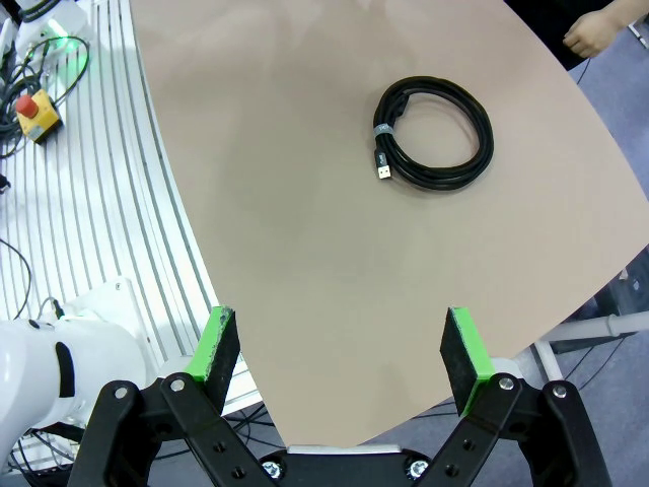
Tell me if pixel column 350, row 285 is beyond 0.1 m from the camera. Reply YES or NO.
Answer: YES.
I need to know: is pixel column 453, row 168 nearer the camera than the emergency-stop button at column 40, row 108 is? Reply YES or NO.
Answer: YES.
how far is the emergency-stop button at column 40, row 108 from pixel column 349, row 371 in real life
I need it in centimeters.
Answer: Just about 71.6 cm.
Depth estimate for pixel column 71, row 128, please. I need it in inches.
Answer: 22.3 in or so.
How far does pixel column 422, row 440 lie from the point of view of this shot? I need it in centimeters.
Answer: Estimated at 114.4 cm.
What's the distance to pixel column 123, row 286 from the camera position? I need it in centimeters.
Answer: 48.6 cm or so.
